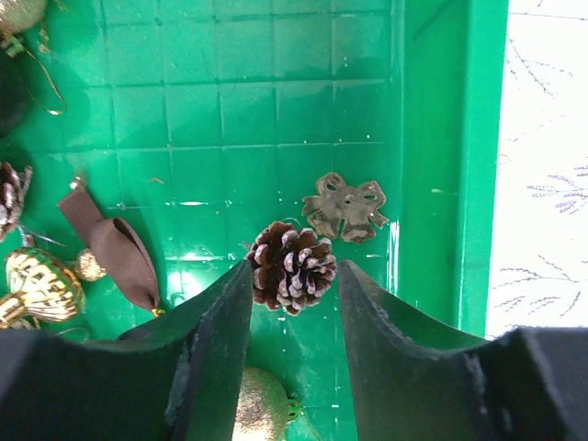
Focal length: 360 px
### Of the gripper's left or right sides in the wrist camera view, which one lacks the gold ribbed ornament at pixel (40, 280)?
right

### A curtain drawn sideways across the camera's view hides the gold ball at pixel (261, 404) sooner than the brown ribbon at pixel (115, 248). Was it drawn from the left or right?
right

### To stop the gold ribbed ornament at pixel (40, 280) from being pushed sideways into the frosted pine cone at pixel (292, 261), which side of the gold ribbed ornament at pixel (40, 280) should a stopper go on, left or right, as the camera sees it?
right

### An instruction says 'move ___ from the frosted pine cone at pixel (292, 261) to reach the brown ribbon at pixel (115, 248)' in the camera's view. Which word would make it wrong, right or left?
right

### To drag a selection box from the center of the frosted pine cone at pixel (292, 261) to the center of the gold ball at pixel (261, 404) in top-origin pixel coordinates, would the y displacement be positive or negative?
positive

